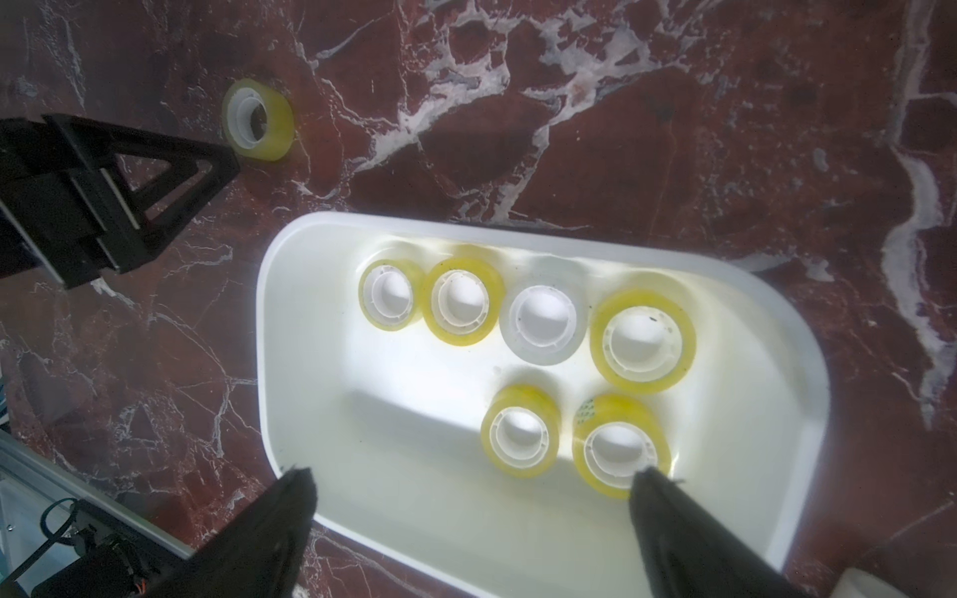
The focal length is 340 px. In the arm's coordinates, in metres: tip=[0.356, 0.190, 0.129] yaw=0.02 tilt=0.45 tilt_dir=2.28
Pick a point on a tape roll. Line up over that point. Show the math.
Tape roll: at (619, 443)
Where the gripper would land: (528, 361)
Gap right in the image ~ 0.053 m
Gap up in the image ~ -0.041 m
Image right, in the arm's axes = (cos(yaw), sin(yaw)) = (cos(0.02), sin(0.02)) = (1.000, 0.020)
Image up, in the arm's axes = (-sin(yaw), cos(yaw)) = (-0.020, 1.000)
Move = gap right * image right + gap up * image up = 0.053 * (1.000, 0.020) + (-0.041) * (-0.020, 1.000) = (0.054, -0.040) m
Target = tip + move = (0.356, 0.190) + (0.054, -0.040) = (0.410, 0.150) m
Distance to move = sqrt(0.054**2 + (-0.040)**2) = 0.067 m
Already lined up (within 0.02 m)? 0.067 >= 0.02, so no
